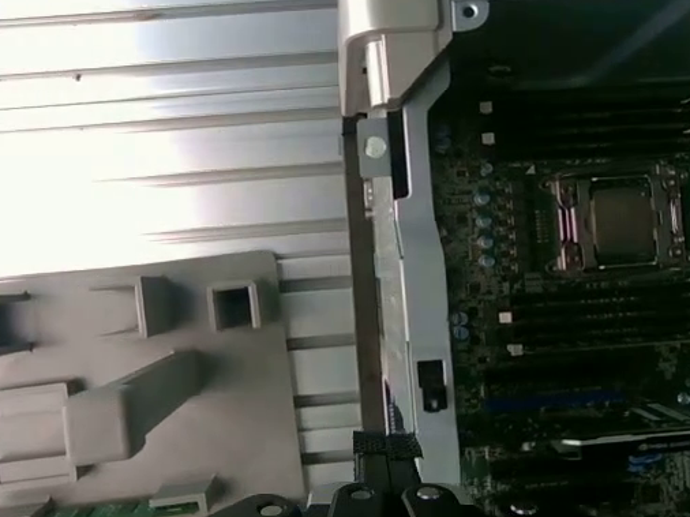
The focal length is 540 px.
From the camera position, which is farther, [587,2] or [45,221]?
[45,221]

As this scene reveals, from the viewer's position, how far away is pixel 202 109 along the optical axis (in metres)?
0.376

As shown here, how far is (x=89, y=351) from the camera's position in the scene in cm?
36.4

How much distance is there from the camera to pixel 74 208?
37.4 cm

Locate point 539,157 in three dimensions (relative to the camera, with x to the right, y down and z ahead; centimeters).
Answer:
(13.0, -6.8, 35.9)

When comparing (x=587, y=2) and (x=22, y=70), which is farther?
(x=22, y=70)

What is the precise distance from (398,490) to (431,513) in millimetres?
17

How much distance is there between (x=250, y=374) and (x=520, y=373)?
0.588ft

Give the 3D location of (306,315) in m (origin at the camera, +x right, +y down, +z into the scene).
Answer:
(-0.027, 0.039, 0.373)

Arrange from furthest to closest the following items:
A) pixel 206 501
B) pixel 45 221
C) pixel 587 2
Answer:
pixel 45 221
pixel 206 501
pixel 587 2

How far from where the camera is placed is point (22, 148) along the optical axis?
375mm

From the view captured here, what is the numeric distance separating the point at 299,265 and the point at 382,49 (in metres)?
0.189

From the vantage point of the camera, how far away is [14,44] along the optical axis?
1.236 ft

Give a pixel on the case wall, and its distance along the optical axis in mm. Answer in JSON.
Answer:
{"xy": [394, 188], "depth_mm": 223}

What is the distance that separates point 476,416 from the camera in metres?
0.355

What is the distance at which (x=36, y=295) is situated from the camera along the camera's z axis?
1.203ft

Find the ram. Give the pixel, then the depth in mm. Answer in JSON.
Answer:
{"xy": [96, 516], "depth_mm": 346}

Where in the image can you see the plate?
(123, 367)

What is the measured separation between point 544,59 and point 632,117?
0.091 m

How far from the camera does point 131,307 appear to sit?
0.365m
